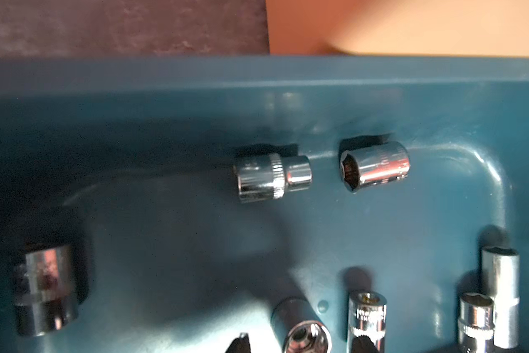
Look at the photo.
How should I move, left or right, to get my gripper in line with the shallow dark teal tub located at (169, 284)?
Left.

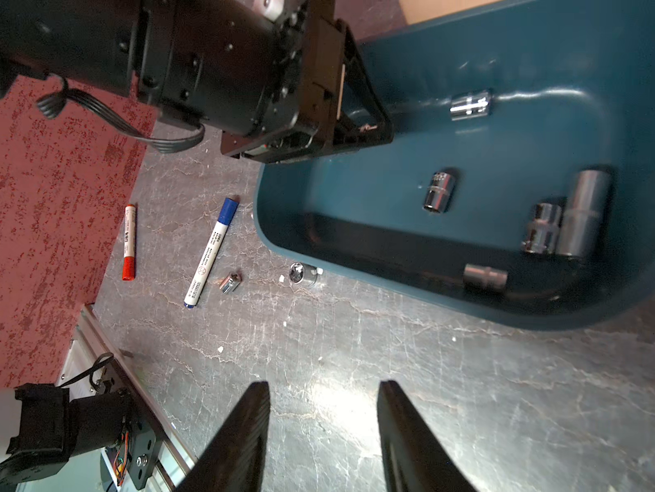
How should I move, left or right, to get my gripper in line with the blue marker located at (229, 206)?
Left.

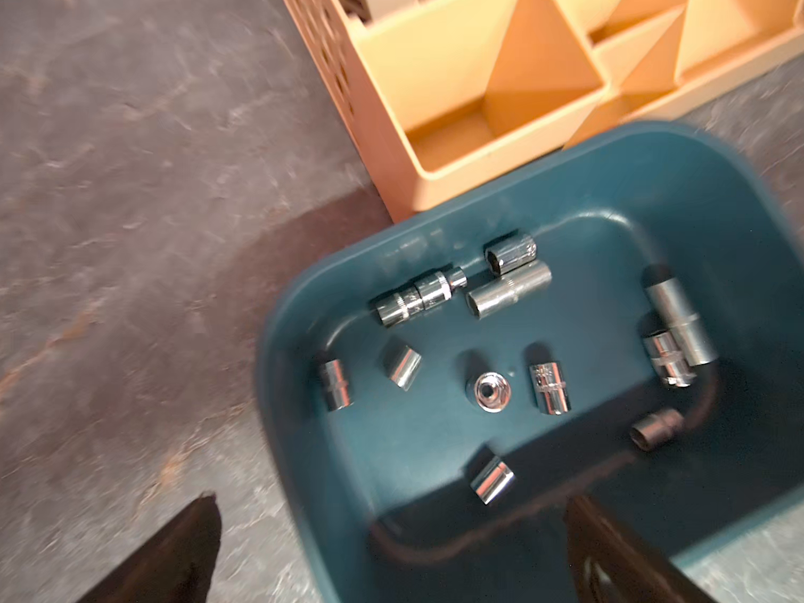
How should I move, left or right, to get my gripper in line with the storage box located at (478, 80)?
Right.

